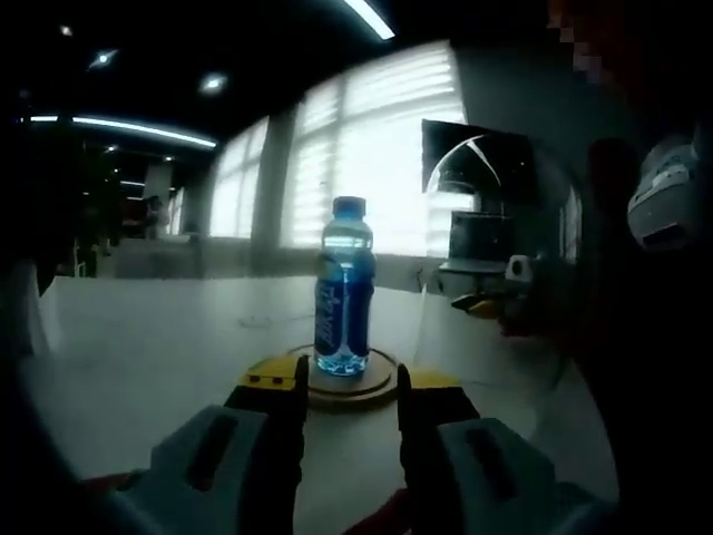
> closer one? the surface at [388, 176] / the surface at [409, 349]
the surface at [409, 349]
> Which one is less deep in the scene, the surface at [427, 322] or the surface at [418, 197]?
the surface at [427, 322]
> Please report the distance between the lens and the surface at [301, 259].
roughly 210.7 cm
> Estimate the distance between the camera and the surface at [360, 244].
roughly 25.4 cm
